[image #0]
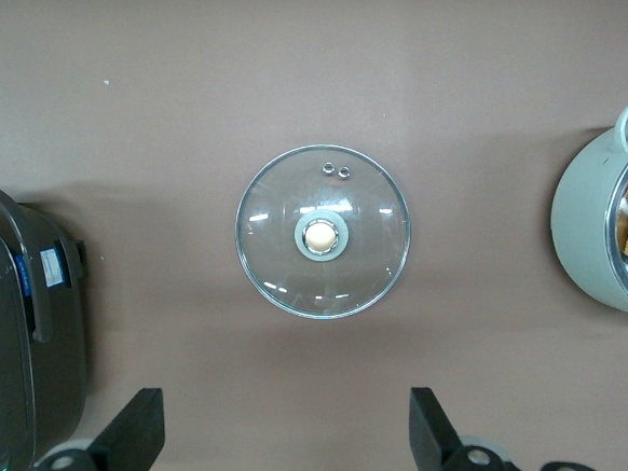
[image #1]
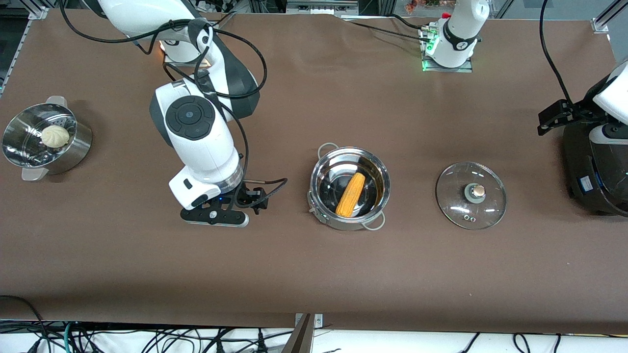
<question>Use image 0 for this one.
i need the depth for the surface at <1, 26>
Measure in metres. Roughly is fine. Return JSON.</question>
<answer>{"estimate_m": 0.56}</answer>
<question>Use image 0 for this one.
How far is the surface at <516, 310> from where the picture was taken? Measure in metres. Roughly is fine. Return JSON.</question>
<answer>{"estimate_m": 0.57}</answer>
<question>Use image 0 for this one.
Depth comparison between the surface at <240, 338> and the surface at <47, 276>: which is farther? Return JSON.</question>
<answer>{"estimate": "surface at <240, 338>"}</answer>
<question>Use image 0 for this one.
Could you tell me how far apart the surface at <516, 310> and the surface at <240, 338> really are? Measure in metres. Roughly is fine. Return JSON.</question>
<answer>{"estimate_m": 0.39}</answer>
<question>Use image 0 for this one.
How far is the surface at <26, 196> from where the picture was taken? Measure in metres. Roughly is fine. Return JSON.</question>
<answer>{"estimate_m": 0.59}</answer>
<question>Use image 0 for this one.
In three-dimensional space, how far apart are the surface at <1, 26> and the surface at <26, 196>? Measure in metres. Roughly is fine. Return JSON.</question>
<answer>{"estimate_m": 0.23}</answer>
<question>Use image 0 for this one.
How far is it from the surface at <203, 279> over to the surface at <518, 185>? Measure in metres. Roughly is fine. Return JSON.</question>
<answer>{"estimate_m": 0.45}</answer>
